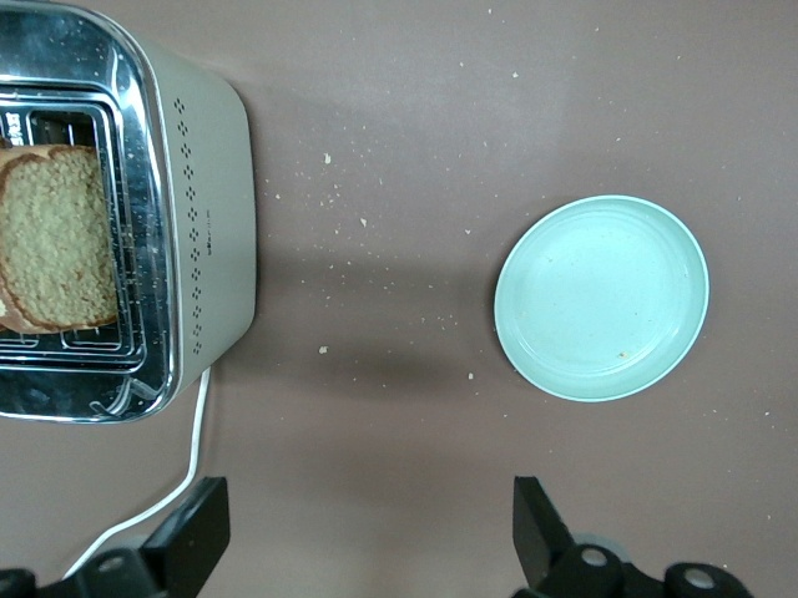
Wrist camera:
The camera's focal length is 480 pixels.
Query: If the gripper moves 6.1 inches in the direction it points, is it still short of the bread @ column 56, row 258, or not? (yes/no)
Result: no
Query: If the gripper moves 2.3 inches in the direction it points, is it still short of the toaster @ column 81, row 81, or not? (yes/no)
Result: yes
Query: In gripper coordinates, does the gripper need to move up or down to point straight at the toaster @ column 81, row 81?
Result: up
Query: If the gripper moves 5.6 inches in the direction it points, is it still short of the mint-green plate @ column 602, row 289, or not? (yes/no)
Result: yes
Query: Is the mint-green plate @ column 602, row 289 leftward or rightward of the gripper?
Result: right
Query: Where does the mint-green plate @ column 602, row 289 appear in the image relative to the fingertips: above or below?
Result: above
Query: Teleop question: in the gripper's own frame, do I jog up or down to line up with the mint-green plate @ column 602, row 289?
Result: up
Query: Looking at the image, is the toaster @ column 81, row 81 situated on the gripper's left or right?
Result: left
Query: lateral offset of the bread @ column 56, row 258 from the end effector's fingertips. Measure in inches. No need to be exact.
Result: left by 7 inches
